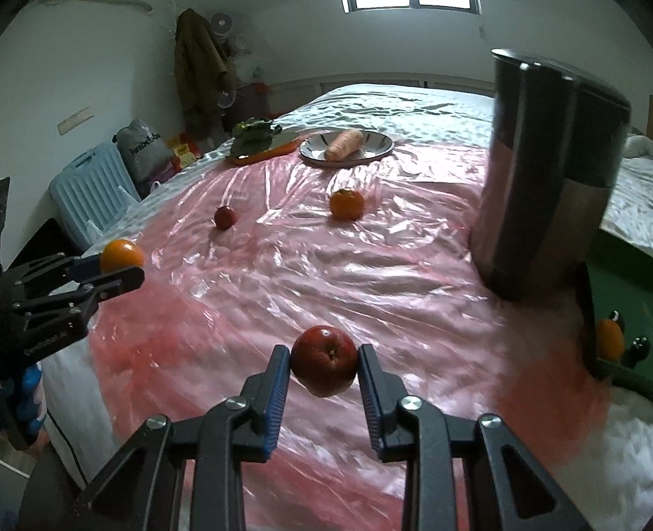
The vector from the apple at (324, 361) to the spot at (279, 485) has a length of 9.3 cm.
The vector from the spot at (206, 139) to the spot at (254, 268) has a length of 194.3 cm.
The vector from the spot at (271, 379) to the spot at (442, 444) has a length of 6.3 cm.
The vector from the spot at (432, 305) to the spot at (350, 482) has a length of 15.4 cm.
